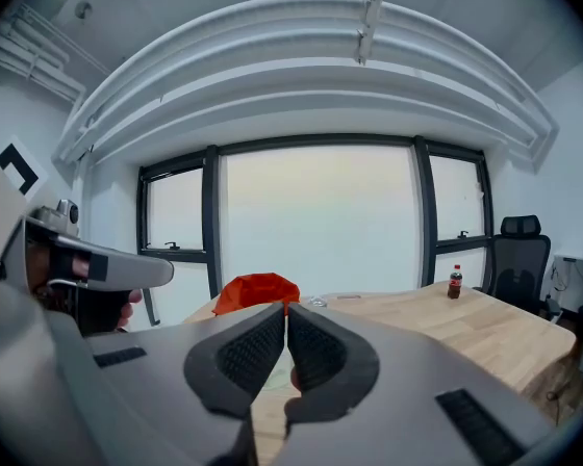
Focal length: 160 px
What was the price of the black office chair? Cannot be determined from the photo
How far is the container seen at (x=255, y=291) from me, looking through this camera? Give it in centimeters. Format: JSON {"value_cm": 40.8}
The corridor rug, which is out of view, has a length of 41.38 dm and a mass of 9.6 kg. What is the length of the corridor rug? 41.38 dm
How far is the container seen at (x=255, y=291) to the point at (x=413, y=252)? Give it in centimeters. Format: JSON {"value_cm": 123.9}
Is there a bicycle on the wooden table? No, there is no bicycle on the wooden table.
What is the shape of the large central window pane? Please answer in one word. Rectangular
